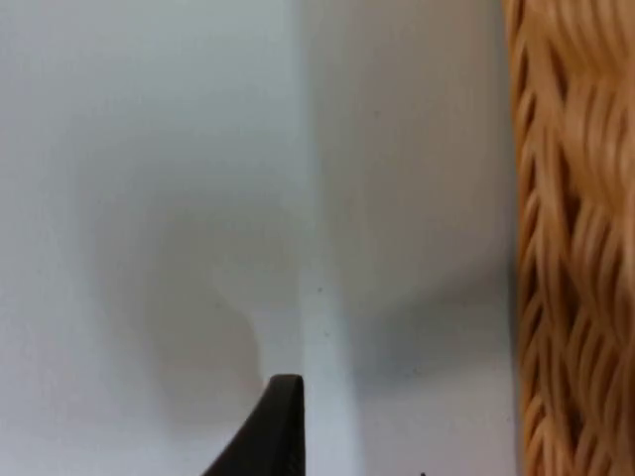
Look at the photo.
Relative to the camera, the basket wall at (575, 239) sits at a depth of 10.8 centimetres.
With point (3, 378) set to zero depth, point (430, 268) sits at 2.8 centimetres.
The camera is separated from point (39, 156) by 10.4 centimetres.
